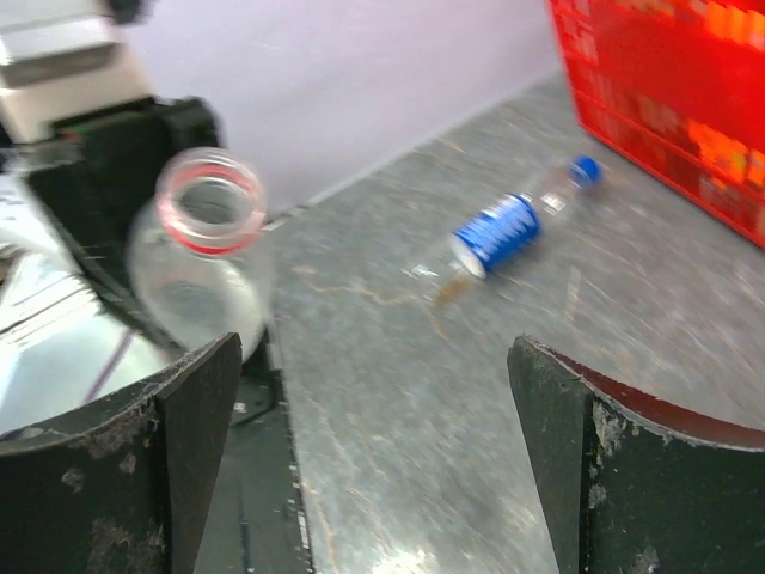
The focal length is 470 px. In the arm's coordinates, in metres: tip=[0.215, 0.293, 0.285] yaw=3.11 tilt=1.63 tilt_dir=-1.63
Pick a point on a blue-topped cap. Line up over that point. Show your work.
Blue-topped cap: pixel (586, 170)
Going straight down, the gripper lands at: (513, 550)
Error right in the picture: about 0.154 m
Error up in the picture: about 0.335 m
Picture right, in the arm's axes = (cos(yaw), sin(yaw)) = (cos(3.11), sin(3.11)) = (-1.000, 0.032)
Picture up, in the arm's axes = (-sin(yaw), cos(yaw)) = (-0.032, -1.000)
Move = error right * picture right + error up * picture up = 0.154 * (-1.000, 0.032) + 0.335 * (-0.032, -1.000) = (-0.165, -0.330) m
Target = tip + move = (0.215, 0.293) + (-0.165, -0.330) = (0.050, -0.037) m
Length of the move = sqrt((-0.165)^2 + (-0.330)^2) = 0.369 m
Lined up already (within 0.02 m)? 0.369 >= 0.02, so no
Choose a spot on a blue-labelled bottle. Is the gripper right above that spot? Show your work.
Blue-labelled bottle: pixel (545, 200)
Going straight down, the gripper lands at: (513, 550)
Error right in the picture: about 0.108 m
Error up in the picture: about 0.325 m
Picture right, in the arm's axes = (cos(yaw), sin(yaw)) = (cos(3.11), sin(3.11)) = (-1.000, 0.032)
Picture up, in the arm's axes = (-sin(yaw), cos(yaw)) = (-0.032, -1.000)
Move = error right * picture right + error up * picture up = 0.108 * (-1.000, 0.032) + 0.325 * (-0.032, -1.000) = (-0.118, -0.322) m
Target = tip + move = (0.215, 0.293) + (-0.118, -0.322) = (0.097, -0.029) m
Length of the move = sqrt((-0.118)^2 + (-0.322)^2) = 0.343 m
Lined up (within 0.02 m)? 0.343 >= 0.02, so no
